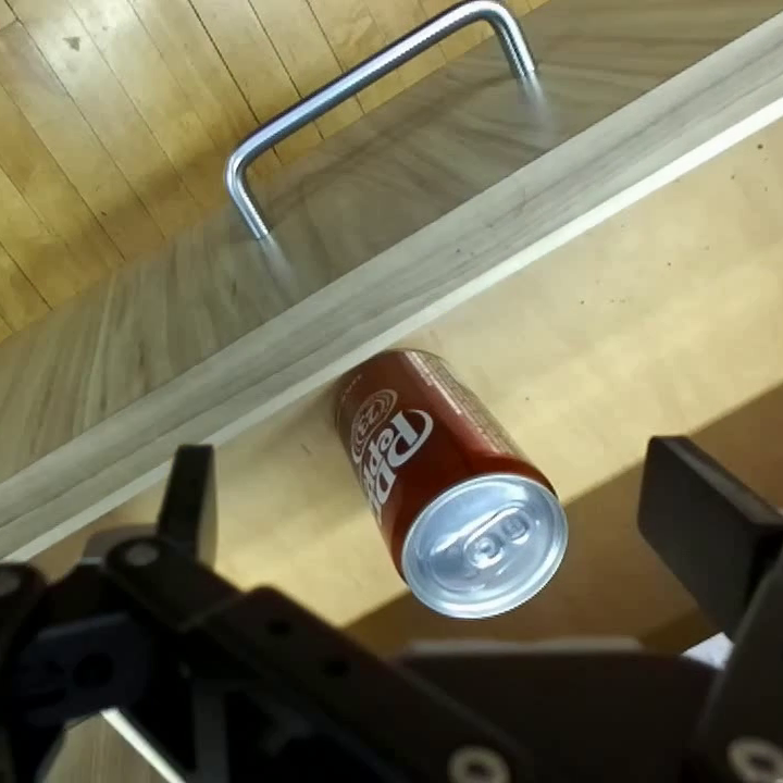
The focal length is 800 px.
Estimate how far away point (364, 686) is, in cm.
8.3
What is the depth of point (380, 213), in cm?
22.3
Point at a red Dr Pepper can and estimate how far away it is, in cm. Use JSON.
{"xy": [463, 501], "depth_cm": 25.8}
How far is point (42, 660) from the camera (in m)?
0.108
